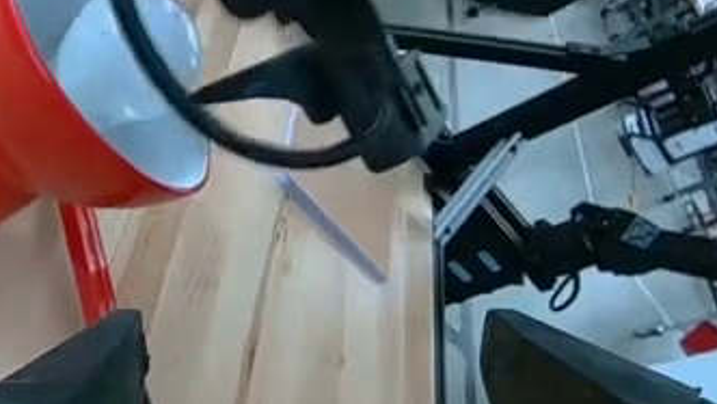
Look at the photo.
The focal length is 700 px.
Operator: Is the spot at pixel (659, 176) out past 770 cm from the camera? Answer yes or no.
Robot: no
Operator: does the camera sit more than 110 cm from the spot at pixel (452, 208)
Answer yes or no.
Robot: no
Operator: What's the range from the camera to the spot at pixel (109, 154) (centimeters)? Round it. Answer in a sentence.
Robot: The depth is 24 cm.
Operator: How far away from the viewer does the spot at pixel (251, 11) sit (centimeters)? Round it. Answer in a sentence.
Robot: The camera is 20 cm from the spot at pixel (251, 11).
